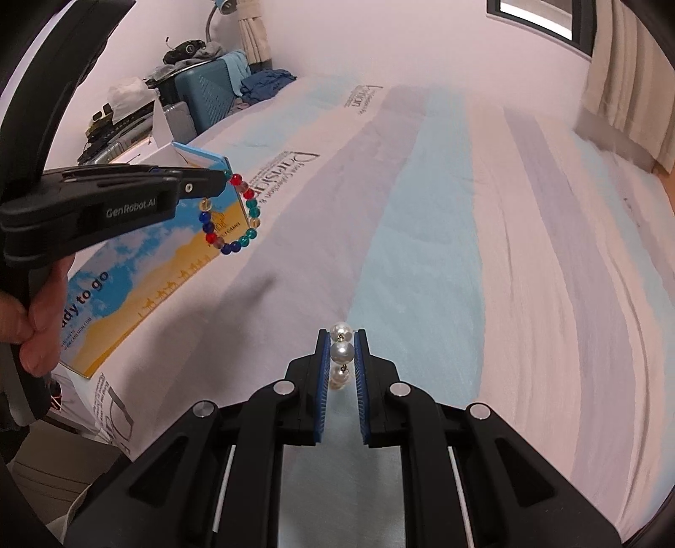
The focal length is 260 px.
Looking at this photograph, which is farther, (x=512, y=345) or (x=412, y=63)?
(x=412, y=63)

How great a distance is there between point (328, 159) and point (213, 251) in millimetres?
309

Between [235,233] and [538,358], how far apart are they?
32.8 cm

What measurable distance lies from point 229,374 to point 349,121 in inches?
27.57

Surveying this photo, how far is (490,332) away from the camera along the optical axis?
0.243 meters

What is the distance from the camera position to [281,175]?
46.6 centimetres

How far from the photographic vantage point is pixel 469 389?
0.210 m

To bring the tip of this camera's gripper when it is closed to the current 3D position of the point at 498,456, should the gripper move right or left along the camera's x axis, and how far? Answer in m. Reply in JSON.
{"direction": "right", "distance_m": 0.037}

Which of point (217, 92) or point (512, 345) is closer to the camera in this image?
point (512, 345)

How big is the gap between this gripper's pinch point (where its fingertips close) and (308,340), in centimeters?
13.2

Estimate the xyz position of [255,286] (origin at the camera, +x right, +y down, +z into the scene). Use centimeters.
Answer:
(-10.5, 1.4, 29.5)

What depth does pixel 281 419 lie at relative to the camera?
0.220 ft

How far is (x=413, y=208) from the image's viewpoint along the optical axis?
15.12 inches

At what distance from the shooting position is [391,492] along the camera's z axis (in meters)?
0.160

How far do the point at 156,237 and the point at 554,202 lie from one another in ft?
2.305

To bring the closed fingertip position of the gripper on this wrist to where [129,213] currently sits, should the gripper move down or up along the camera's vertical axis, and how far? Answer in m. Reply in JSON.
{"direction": "up", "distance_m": 0.059}

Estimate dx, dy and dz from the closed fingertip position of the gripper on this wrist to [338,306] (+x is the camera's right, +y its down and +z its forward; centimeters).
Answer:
(-0.8, -0.2, 14.7)

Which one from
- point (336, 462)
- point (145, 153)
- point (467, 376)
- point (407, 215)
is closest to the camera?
point (336, 462)

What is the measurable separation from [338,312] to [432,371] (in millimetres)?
115

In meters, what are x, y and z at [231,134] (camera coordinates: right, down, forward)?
(-0.344, -0.428, 0.657)

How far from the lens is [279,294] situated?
287 millimetres

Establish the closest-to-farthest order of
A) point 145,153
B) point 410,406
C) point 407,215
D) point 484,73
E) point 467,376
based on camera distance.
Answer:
point 410,406 < point 467,376 < point 407,215 < point 145,153 < point 484,73

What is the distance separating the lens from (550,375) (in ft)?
0.661

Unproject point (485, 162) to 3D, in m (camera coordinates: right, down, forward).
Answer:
(0.327, -0.259, 0.499)

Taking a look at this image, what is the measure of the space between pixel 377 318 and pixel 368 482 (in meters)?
0.165

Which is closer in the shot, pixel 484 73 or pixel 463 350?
pixel 463 350

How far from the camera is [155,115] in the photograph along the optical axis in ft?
1.202
